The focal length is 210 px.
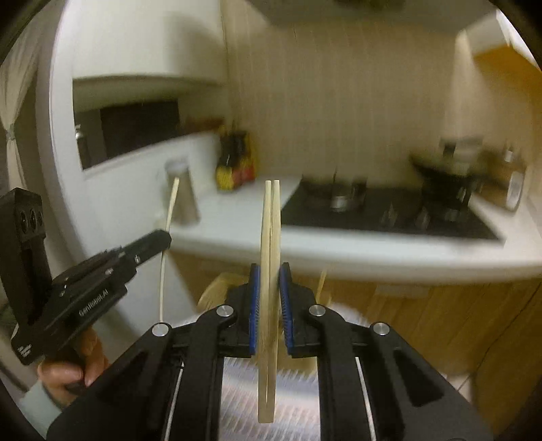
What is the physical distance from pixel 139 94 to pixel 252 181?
0.664 meters

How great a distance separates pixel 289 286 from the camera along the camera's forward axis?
10.3 centimetres

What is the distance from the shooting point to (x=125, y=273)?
117 millimetres

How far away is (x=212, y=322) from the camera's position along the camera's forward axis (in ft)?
0.244

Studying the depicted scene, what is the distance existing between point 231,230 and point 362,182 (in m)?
0.443

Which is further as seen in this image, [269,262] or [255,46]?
[255,46]

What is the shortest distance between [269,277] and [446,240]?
0.515 metres

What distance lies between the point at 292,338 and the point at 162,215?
25.34 inches

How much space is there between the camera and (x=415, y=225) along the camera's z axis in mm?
454

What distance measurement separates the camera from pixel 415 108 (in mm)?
631

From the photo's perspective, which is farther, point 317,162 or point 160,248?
point 317,162

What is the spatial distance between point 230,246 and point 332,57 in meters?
0.859

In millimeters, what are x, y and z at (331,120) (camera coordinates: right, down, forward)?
(264, -436, 804)

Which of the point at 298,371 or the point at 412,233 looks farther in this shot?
the point at 412,233

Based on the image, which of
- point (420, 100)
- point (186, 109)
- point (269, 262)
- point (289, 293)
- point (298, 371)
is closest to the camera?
point (289, 293)

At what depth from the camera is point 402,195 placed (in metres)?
0.647

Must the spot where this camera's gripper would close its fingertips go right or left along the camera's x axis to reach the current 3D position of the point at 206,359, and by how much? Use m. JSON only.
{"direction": "left", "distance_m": 0.022}

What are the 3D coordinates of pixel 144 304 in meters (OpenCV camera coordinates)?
(-0.402, 0.266, 0.544)

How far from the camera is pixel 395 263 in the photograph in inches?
14.32

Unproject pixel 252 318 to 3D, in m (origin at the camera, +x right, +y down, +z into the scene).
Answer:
(-0.008, 0.043, 0.084)

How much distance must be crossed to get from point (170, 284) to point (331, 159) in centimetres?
83.6

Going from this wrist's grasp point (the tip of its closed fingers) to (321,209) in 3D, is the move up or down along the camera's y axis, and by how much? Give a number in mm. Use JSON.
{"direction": "up", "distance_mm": 71}

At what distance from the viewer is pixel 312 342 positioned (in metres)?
0.067

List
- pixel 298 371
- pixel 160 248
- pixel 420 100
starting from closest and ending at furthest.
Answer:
1. pixel 160 248
2. pixel 298 371
3. pixel 420 100

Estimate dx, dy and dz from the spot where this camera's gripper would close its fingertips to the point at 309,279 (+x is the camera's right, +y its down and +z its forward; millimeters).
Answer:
(89, 97, 335)

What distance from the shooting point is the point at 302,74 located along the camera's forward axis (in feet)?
2.443

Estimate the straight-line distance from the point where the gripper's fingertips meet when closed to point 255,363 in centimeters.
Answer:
29.8
